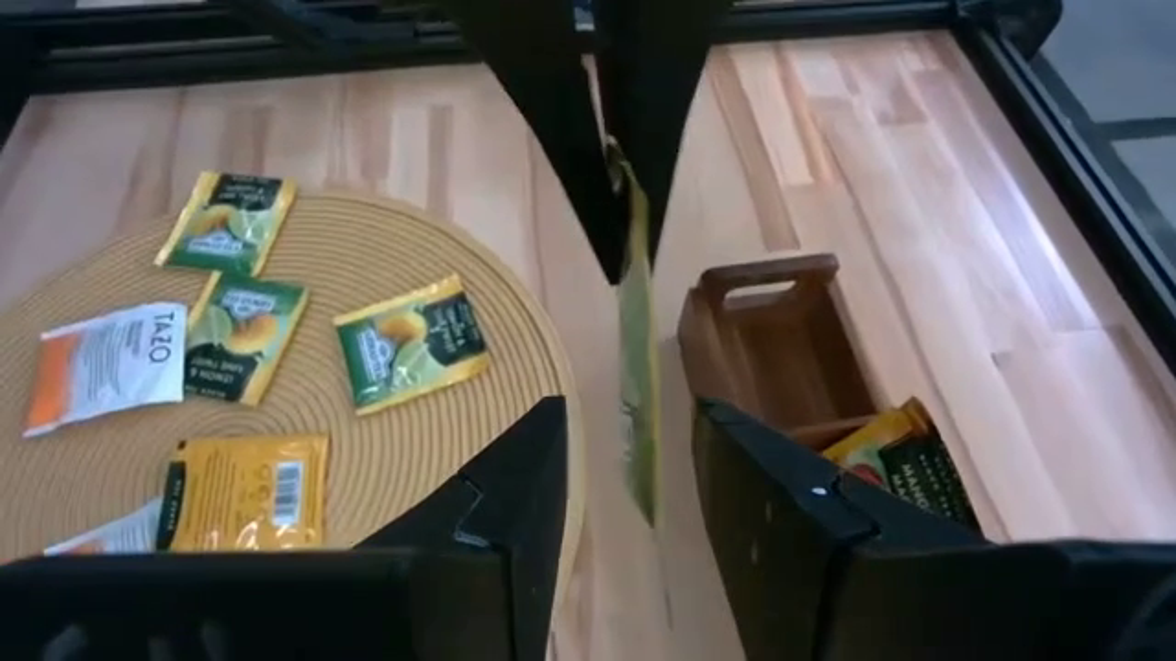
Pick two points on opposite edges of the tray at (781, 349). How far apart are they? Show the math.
Physical size ≈ 8.3 cm
Opposite edges: (688, 380), (847, 335)
Size in pixels = √((847 - 688)² + (380 - 335)²) = 165 px
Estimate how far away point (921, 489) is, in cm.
23.3
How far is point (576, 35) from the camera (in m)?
0.104
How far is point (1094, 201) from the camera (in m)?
0.379
